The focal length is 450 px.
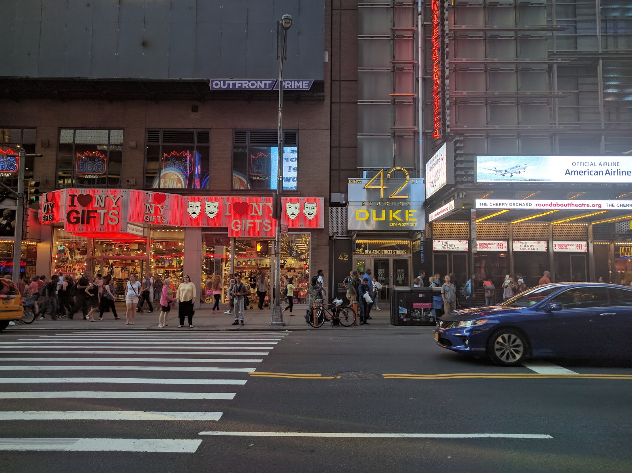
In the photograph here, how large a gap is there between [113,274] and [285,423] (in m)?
19.3

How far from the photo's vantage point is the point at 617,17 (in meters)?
24.1

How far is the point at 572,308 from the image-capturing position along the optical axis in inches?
342

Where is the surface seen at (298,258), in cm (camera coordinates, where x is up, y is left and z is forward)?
(-110, 90, 2267)

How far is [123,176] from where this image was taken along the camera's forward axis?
883 inches

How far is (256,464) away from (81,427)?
231 centimetres

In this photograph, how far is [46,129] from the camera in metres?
22.6

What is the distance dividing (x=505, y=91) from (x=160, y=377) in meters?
22.5

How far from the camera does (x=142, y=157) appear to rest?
22.6 metres

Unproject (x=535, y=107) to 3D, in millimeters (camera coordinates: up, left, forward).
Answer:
(6777, -11492, 23844)

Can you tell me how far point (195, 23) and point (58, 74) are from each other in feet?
22.7

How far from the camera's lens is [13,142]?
74.6ft

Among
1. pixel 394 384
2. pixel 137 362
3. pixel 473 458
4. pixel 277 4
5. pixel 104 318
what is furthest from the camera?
pixel 277 4

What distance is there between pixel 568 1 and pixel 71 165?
27.3 meters

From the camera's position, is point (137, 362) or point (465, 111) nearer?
point (137, 362)

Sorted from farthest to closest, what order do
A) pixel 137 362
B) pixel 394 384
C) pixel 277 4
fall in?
1. pixel 277 4
2. pixel 137 362
3. pixel 394 384

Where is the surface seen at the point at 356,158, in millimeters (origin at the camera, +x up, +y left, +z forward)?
(4112, -2108, 23891)

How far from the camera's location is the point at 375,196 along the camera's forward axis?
21406 millimetres

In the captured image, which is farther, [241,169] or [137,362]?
[241,169]

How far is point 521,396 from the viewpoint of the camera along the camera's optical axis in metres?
6.46

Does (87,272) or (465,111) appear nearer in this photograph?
(87,272)

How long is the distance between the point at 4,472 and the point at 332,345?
7.93 meters

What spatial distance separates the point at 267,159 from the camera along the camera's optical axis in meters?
22.8
